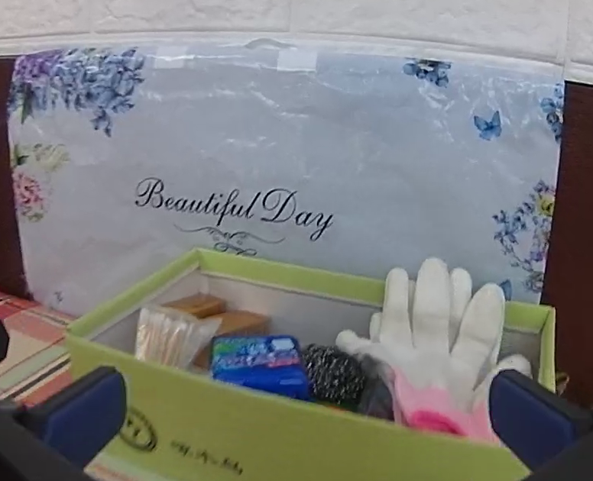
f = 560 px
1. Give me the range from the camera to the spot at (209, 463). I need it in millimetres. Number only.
305
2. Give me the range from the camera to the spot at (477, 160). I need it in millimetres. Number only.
365
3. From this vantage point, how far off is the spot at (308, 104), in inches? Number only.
15.6
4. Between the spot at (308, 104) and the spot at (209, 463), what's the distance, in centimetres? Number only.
24.9
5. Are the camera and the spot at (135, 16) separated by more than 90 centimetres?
No
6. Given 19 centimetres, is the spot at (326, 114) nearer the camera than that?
No
